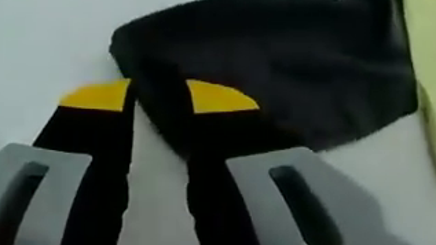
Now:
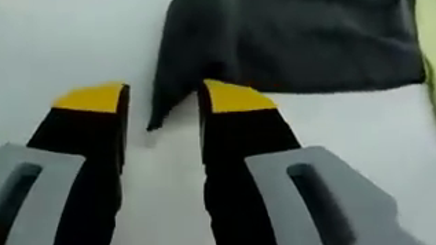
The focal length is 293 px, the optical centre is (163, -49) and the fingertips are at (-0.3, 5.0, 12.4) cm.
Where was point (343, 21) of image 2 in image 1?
[326, 52]
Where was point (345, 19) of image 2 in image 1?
[328, 49]
